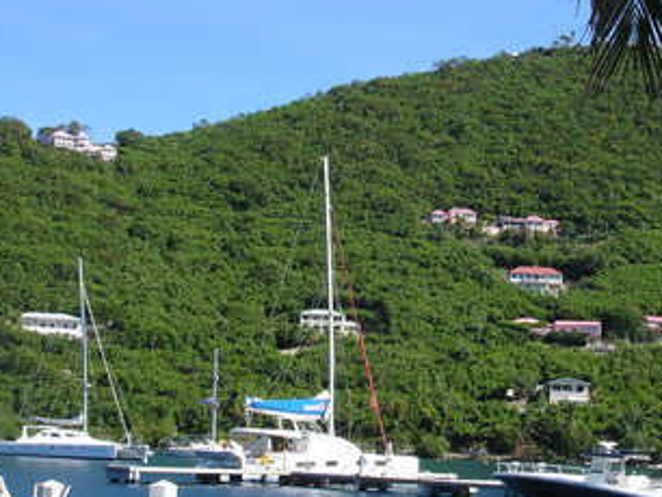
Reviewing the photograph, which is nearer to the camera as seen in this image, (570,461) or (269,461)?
(269,461)

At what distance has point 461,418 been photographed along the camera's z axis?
72.2 metres

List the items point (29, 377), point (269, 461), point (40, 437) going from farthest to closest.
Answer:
point (29, 377) > point (40, 437) > point (269, 461)

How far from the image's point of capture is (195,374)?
3005 inches

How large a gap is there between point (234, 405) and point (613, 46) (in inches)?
2733

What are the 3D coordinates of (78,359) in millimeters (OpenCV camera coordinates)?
(-16633, 7363, 76696)

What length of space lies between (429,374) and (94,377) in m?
22.2

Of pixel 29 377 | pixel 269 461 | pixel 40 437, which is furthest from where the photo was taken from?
pixel 29 377

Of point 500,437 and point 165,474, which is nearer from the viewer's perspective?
point 165,474

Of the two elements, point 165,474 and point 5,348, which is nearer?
point 165,474

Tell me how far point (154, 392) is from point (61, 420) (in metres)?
9.42

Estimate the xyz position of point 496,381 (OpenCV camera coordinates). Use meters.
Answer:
(11.28, 9.06, 76.82)

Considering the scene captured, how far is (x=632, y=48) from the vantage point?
3020 mm

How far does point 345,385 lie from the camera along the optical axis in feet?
252

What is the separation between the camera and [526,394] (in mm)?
76083

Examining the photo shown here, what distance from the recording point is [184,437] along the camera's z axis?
68.5 m

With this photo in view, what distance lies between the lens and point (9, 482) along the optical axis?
1910 inches

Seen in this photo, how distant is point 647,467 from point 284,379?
2414 cm

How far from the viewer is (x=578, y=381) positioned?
74.8m

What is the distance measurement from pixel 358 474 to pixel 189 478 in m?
8.43

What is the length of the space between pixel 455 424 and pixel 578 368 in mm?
12170

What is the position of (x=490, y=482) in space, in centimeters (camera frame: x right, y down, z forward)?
(660, 973, 4692)

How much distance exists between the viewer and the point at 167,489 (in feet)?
43.8
